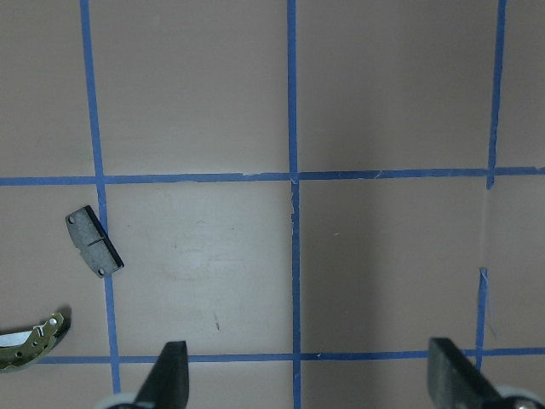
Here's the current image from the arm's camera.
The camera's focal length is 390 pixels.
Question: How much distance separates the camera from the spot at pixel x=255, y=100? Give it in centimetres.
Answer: 47.4

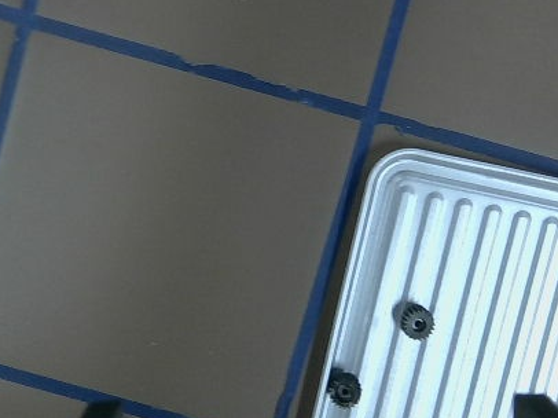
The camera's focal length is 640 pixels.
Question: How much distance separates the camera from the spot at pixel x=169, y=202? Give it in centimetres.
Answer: 42.0

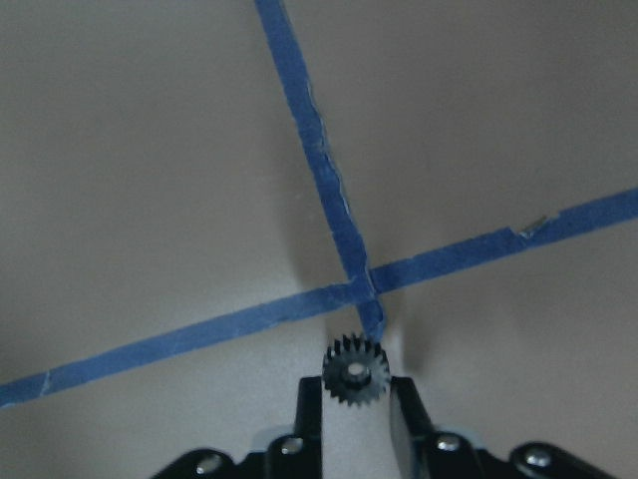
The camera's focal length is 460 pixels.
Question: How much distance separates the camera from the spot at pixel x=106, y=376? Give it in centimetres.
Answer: 19.1

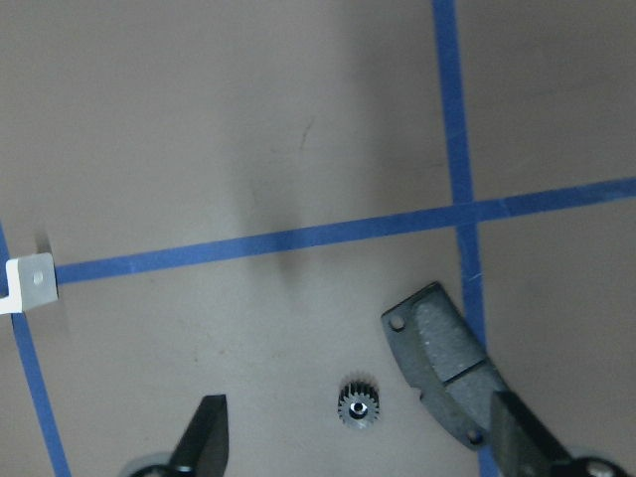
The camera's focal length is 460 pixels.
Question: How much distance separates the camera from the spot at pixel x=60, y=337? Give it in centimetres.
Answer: 25.0

